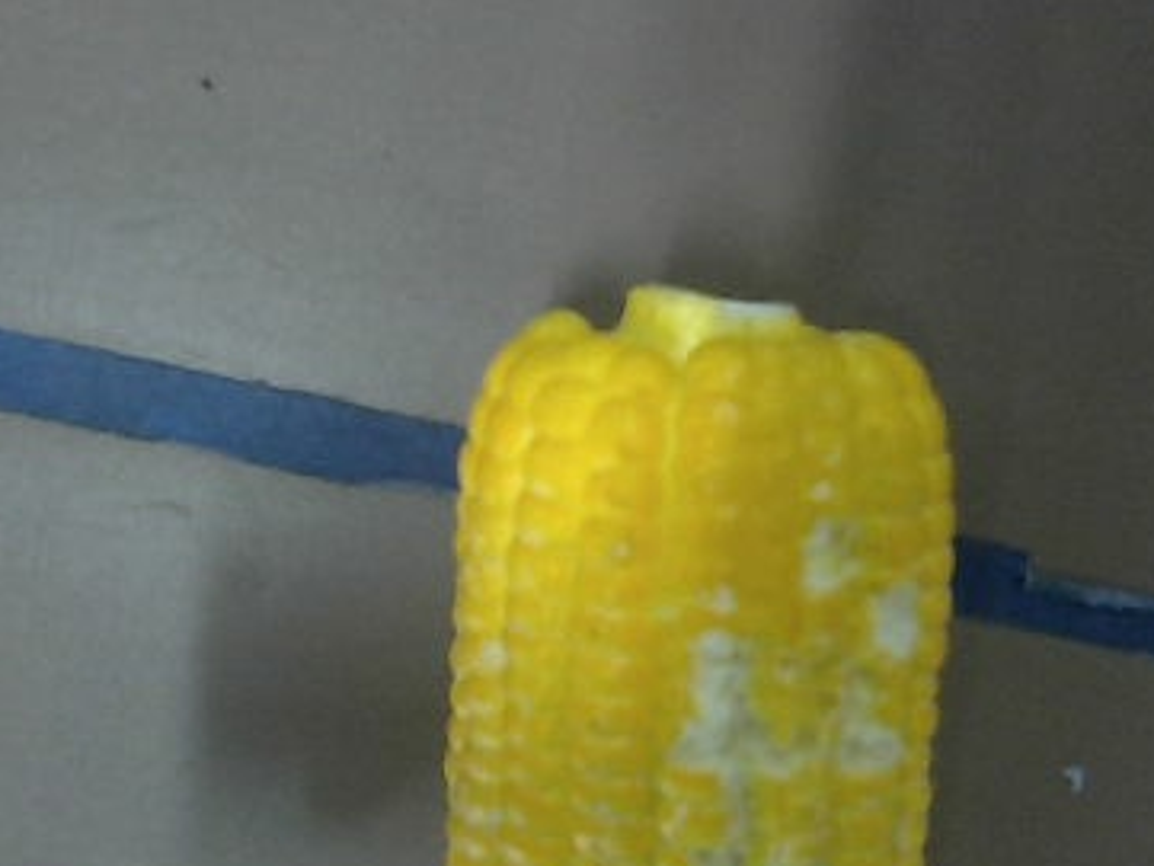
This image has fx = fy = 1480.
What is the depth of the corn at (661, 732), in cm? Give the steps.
Physical span ≈ 4.9 cm
Endpoints: (452, 723), (928, 744)
Span in the image = √((928 − 452)² + (744 − 723)²) = 476 px
Depth = focal length × physical span / span in the image = 1480 × 4.9 / 476 = 15.2 cm
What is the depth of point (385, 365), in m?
0.182
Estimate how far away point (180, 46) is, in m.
0.177
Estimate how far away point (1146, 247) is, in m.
0.178
